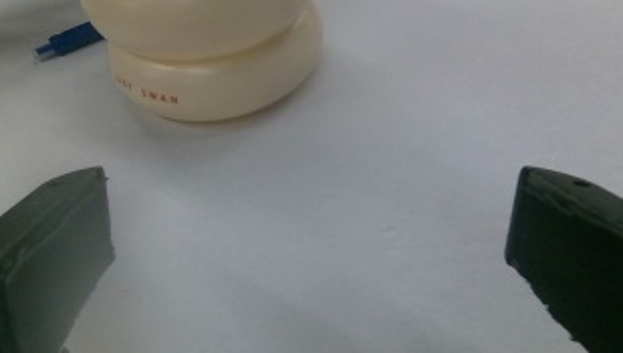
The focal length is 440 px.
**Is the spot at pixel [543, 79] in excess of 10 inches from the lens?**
no

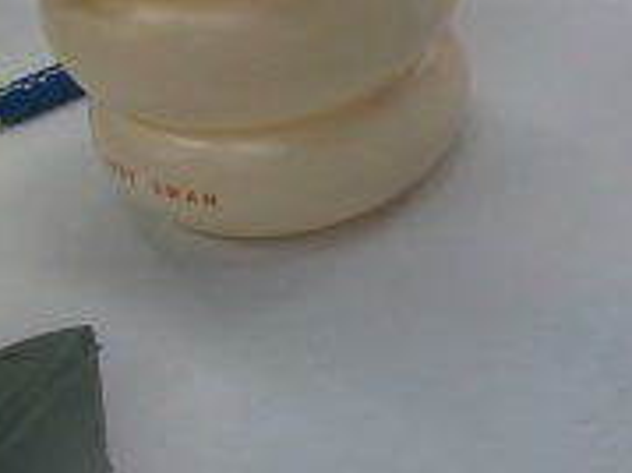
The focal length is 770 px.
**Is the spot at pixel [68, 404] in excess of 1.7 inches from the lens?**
yes

